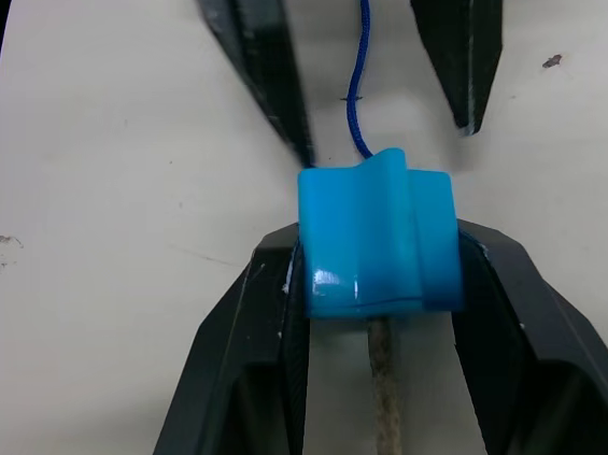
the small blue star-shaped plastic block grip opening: 3.1 cm
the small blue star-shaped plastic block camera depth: 7.8 cm
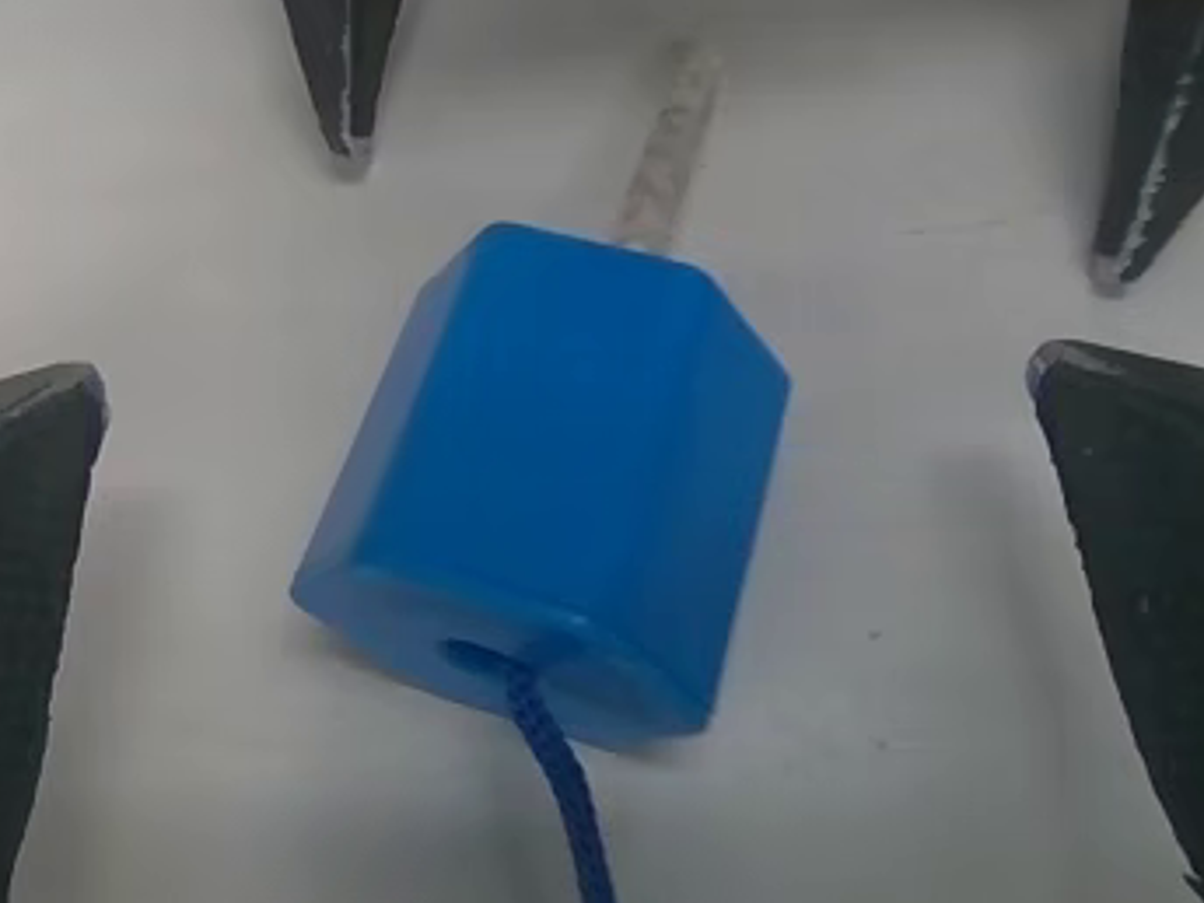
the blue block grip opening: 3.1 cm
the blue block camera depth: 9.6 cm
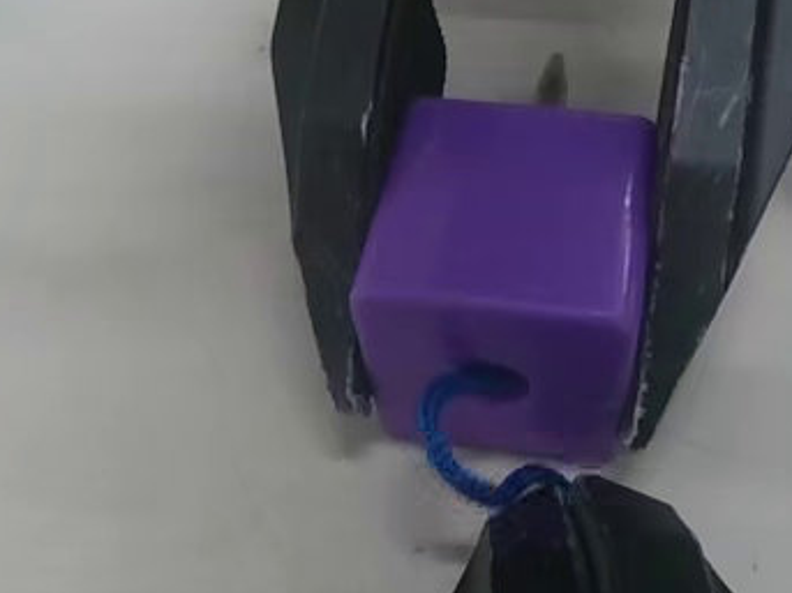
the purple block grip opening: 2.8 cm
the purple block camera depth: 9.3 cm
